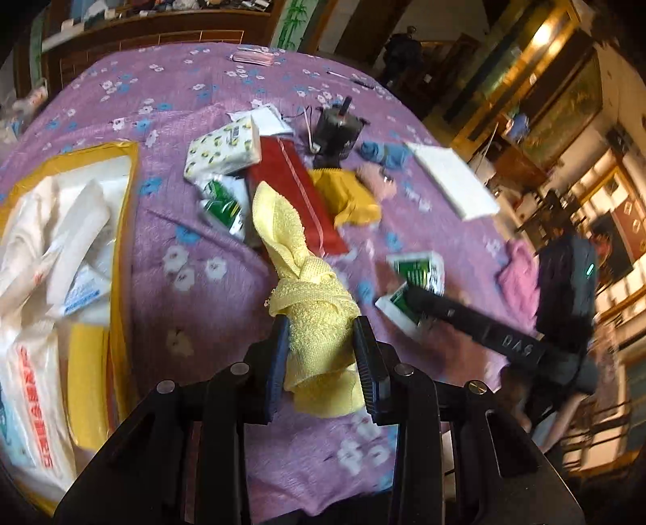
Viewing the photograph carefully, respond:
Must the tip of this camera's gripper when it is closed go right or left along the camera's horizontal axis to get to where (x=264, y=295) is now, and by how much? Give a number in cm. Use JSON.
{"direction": "left", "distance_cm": 4.2}

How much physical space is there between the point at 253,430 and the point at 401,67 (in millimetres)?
3536

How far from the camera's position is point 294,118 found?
0.325 m

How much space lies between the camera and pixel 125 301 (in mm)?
120

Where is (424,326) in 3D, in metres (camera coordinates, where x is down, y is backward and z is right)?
(0.054, -0.199, 0.091)

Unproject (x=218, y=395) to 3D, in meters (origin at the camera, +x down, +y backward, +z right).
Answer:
(0.040, -0.063, -0.031)

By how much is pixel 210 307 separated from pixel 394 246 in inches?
7.68

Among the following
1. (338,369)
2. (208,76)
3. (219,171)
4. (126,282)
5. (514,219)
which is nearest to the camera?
(338,369)

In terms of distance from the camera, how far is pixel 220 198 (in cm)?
18.6

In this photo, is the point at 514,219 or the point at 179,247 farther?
the point at 514,219

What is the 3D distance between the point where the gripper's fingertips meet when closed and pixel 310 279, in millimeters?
27

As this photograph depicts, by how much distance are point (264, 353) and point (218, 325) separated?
3.54 inches

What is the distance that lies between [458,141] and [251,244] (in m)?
2.279

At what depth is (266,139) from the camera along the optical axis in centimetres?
23.9

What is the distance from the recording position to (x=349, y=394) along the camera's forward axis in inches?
4.63

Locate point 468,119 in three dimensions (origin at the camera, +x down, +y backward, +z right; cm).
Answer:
(-121.2, -154.4, 124.1)

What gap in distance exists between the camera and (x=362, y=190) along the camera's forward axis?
258mm

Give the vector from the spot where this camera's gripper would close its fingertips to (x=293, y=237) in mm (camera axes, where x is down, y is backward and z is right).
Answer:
(-52, -26, -16)

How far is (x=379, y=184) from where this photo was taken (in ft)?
0.915

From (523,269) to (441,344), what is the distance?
0.815ft

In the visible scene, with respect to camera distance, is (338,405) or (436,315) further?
(436,315)

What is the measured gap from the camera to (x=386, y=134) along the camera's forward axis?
417 mm

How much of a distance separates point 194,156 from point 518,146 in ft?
9.940

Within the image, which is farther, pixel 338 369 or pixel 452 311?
pixel 452 311

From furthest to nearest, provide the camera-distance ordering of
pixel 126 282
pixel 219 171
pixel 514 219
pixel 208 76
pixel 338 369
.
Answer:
pixel 514 219
pixel 208 76
pixel 219 171
pixel 126 282
pixel 338 369

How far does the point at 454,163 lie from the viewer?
17.63 inches

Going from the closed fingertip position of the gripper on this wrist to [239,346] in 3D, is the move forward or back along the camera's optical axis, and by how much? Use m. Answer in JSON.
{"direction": "forward", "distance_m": 0.030}
